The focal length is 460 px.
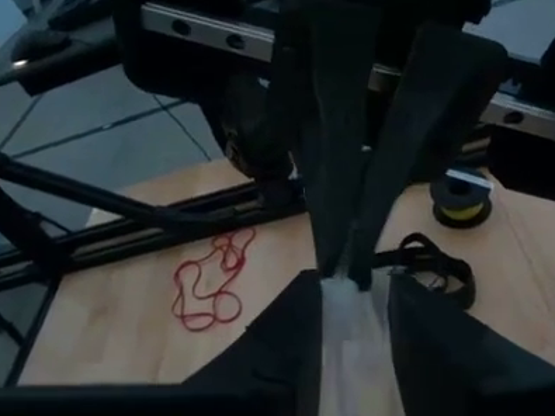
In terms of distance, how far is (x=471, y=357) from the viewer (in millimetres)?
63

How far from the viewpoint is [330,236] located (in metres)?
0.117

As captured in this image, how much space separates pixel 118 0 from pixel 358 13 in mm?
83

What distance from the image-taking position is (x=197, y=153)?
228.5 centimetres

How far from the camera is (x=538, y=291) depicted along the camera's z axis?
1.388 feet

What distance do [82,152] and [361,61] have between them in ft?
9.460

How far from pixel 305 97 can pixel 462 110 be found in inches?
2.02

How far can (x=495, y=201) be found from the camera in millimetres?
520

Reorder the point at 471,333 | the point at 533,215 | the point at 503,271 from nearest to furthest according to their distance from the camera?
the point at 471,333, the point at 503,271, the point at 533,215

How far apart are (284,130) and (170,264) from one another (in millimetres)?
508

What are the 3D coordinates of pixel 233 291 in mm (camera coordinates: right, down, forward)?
(-53, 103, 565)

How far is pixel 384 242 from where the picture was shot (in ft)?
1.758

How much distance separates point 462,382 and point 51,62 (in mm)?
986

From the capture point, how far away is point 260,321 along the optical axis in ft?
0.257

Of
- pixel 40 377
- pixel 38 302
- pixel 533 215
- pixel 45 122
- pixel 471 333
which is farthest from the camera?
pixel 45 122

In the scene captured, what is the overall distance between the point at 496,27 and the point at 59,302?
242.1 centimetres

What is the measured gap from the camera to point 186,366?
511mm

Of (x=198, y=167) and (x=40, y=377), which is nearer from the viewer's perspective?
(x=40, y=377)

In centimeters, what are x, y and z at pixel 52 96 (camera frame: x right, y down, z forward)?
(-173.6, -86.4, 365.7)

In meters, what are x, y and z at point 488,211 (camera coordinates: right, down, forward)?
(0.242, 0.004, 0.507)

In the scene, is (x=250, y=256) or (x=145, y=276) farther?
(x=145, y=276)

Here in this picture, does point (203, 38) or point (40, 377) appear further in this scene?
point (40, 377)

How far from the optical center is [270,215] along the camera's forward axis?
63.1cm
